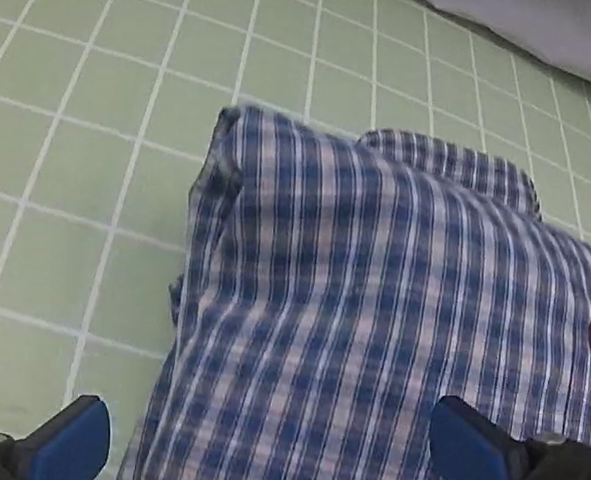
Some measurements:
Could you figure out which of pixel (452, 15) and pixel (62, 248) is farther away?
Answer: pixel (452, 15)
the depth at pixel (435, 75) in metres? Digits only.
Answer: 0.385
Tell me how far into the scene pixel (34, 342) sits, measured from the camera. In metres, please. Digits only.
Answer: 0.217
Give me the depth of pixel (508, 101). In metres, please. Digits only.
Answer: 0.407
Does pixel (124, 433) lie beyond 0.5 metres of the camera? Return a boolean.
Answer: false
